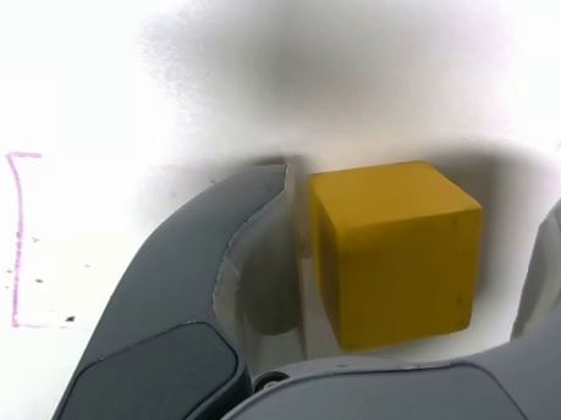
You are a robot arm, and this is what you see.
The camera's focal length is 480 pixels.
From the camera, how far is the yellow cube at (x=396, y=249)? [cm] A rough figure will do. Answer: 12
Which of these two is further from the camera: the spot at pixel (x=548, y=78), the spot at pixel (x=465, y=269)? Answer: spot at pixel (x=548, y=78)
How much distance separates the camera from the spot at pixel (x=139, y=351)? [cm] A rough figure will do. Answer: 7
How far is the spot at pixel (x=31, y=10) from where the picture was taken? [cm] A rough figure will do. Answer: 12
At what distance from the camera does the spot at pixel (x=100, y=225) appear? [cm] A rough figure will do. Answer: 15
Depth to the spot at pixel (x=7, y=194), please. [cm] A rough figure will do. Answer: 14
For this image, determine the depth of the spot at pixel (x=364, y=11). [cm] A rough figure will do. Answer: 13
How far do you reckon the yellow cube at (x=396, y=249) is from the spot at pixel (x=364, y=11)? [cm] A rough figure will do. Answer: 7
